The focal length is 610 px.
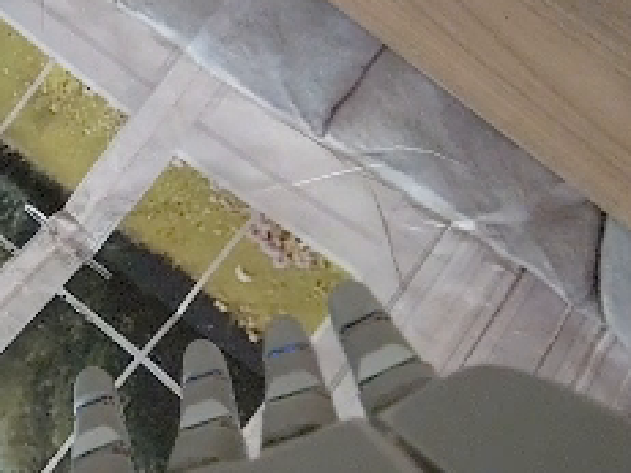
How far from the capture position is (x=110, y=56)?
453 millimetres

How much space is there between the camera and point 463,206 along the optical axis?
17.95 inches

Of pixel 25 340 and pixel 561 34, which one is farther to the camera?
pixel 561 34

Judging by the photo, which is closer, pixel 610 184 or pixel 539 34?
pixel 539 34

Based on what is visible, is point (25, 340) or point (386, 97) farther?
point (386, 97)

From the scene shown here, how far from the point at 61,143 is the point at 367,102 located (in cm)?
21.7

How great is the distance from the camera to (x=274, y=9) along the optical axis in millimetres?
483

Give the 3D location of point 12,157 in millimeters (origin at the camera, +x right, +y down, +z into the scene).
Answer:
(-220, -58, 417)

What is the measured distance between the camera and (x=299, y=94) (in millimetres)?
465

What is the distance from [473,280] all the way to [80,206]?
0.261 m

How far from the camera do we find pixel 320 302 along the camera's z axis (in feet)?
1.346

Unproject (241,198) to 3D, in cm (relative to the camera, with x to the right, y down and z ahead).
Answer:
(-5.2, -2.5, 43.3)

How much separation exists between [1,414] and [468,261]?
0.309 m

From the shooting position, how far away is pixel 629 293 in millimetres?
466

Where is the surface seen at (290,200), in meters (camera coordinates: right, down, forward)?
(-0.020, -0.022, 0.438)

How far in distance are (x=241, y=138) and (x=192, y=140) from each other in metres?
0.035

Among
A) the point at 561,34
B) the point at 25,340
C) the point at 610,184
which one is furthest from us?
the point at 610,184

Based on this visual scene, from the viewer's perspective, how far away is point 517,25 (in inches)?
16.06

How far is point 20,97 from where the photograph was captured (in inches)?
17.07

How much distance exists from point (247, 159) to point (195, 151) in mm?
37

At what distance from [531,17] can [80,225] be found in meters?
0.283

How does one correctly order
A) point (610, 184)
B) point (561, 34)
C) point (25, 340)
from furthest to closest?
point (610, 184)
point (561, 34)
point (25, 340)

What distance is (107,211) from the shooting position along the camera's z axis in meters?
0.416
